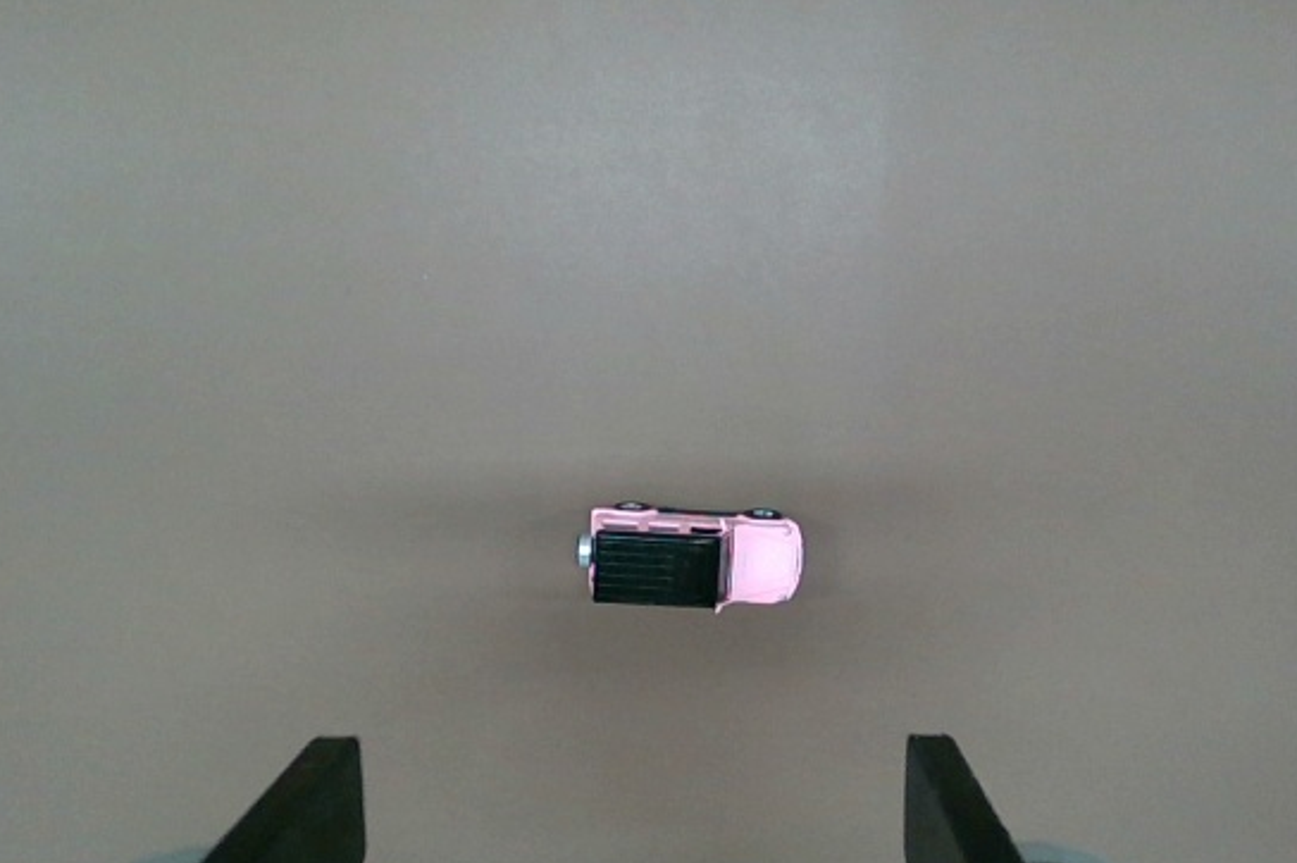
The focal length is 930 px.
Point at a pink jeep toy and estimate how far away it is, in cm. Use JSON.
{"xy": [647, 556], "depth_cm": 51.9}
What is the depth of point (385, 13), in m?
0.530
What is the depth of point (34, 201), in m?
0.541
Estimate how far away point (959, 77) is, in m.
0.538
